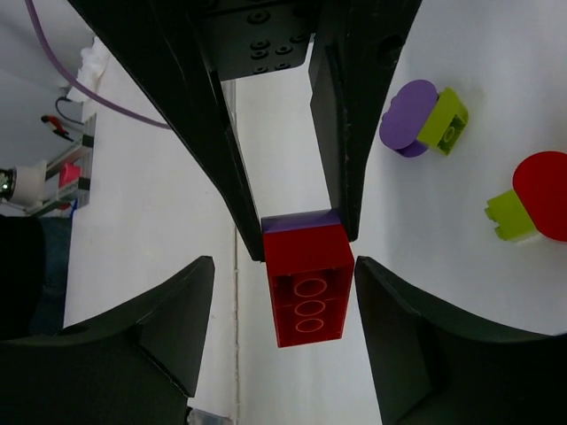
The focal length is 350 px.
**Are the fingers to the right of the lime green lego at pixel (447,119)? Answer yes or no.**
no

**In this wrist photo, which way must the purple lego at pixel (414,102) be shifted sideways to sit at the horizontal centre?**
left

